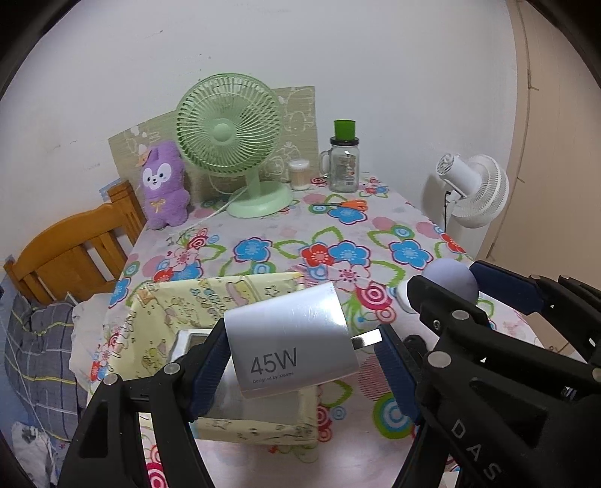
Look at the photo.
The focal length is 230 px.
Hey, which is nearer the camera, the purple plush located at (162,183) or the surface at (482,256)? purple plush located at (162,183)
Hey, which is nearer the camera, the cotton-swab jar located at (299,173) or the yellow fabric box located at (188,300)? yellow fabric box
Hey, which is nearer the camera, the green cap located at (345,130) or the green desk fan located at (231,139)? green desk fan
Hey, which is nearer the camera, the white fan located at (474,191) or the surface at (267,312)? surface at (267,312)
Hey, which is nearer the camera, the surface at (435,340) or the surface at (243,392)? surface at (243,392)
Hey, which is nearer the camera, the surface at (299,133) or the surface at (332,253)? surface at (332,253)
